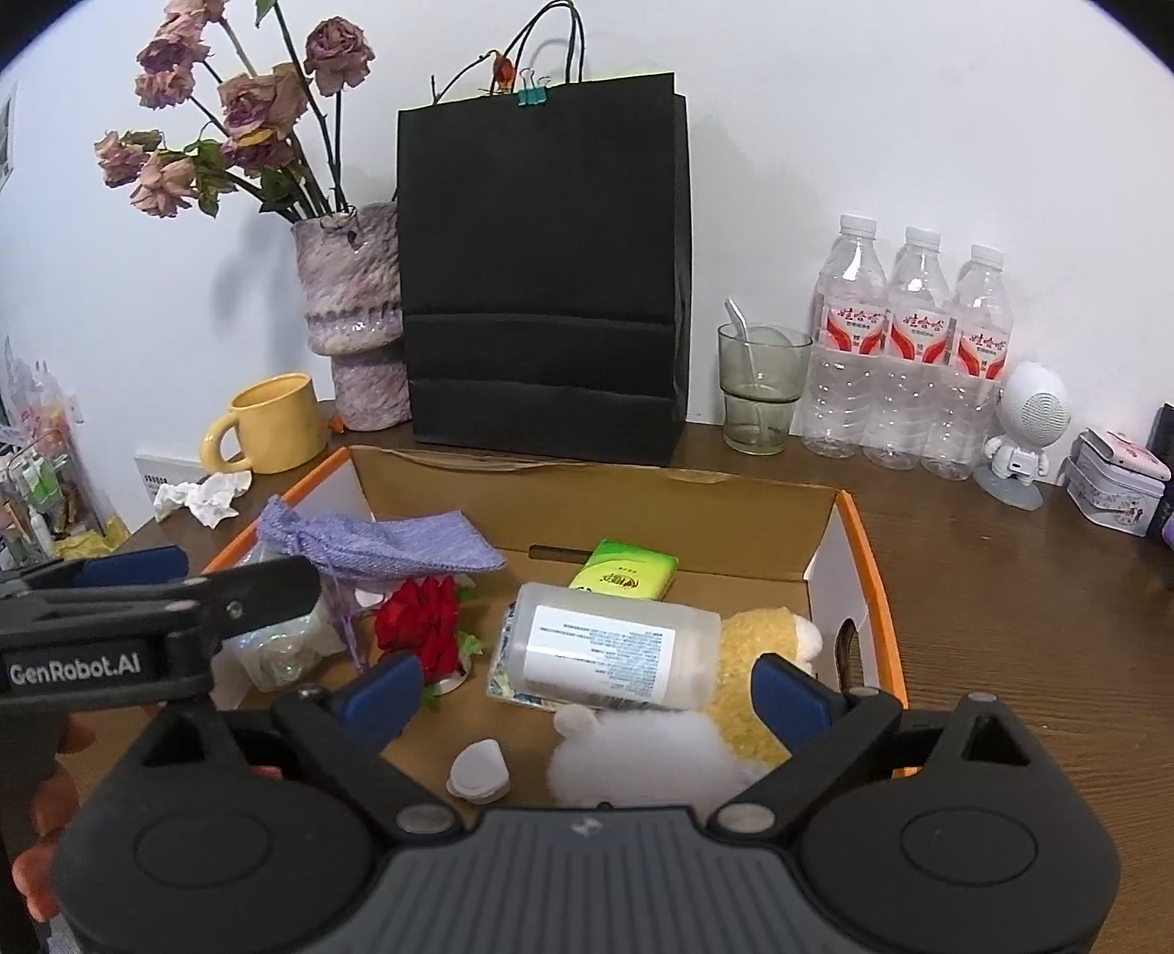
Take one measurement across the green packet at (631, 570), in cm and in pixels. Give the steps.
Physical size ≈ 5.1 cm
Endpoints: (586, 563), (672, 578)
Apparent size = sqrt((672 - 586)^2 + (578 - 563)^2) = 87 px
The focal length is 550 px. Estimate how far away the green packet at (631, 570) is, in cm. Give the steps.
Distance = focal length * physical size / apparent size = 550 * 5.1 / 87 = 32.2 cm
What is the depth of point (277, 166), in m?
0.35
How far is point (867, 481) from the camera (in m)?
0.45
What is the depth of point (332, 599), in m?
0.26
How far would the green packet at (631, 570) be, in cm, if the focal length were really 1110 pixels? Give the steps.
Distance = focal length * physical size / apparent size = 1110 * 5.1 / 87 = 65.1 cm
